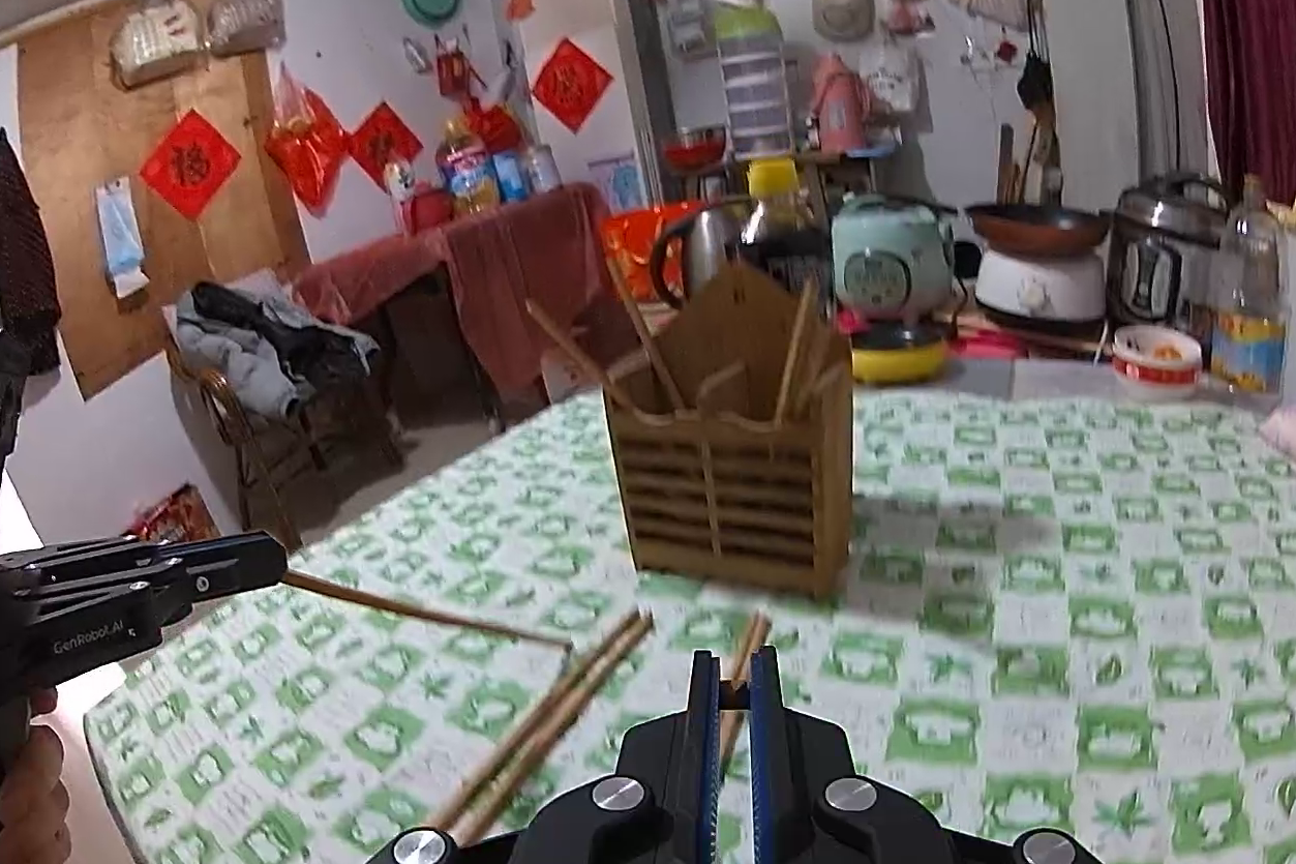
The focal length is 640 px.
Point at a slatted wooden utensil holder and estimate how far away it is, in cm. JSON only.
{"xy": [737, 483], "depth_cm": 38.6}
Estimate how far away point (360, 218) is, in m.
2.19
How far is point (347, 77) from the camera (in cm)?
188.5
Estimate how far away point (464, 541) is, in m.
0.51
